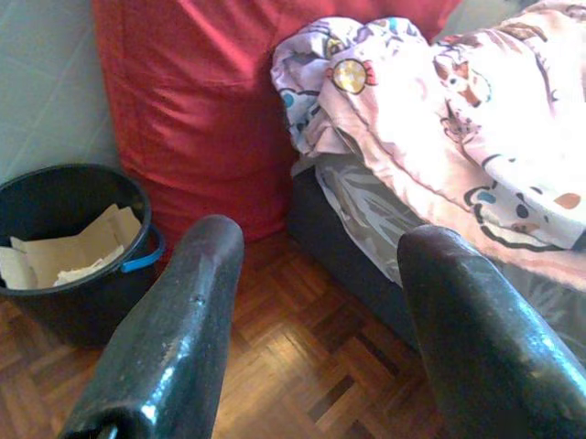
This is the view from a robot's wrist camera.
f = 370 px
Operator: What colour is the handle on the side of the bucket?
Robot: Blue
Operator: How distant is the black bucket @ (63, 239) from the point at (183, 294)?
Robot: Just about 0.870 m.
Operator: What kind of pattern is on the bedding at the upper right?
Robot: Cartoon-like drawings
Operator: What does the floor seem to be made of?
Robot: Wood
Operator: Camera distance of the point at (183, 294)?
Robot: Looks like 0.065 m.
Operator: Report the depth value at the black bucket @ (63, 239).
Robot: The camera is 0.792 m from the black bucket @ (63, 239).
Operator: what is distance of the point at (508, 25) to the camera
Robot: I'd estimate 1.117 m.
